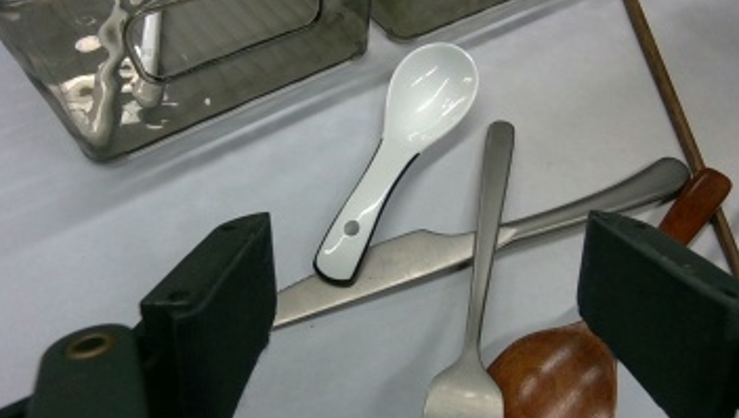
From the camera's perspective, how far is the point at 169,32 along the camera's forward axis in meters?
0.174

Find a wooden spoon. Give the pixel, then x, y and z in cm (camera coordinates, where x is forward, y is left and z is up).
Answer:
[567, 387], at (14.2, -6.3, -5.7)

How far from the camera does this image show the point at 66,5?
0.147 m

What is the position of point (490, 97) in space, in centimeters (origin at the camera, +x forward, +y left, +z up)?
(23.9, -6.5, 5.9)

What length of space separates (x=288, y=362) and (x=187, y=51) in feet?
0.417

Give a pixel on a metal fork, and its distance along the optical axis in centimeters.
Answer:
[477, 303], 16.3 centimeters

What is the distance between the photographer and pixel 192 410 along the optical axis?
2.68 inches

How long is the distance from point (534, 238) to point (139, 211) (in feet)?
0.536

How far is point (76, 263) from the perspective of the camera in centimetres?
17.5

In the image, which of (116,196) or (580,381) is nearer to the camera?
(580,381)

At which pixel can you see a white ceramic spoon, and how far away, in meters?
[399, 145], 0.200 meters

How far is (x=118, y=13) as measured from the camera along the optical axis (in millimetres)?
158

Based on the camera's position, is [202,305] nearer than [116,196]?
Yes

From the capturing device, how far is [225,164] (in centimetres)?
20.5

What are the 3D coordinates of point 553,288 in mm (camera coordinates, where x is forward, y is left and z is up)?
(178, -74, -32)

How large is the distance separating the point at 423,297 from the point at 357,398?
1.72 inches

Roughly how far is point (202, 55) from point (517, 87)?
0.525 ft

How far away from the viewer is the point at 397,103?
0.216 m

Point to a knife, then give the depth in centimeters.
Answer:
(452, 257), 18.2 centimeters

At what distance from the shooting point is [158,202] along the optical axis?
19.2 cm

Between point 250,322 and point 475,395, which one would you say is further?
point 475,395
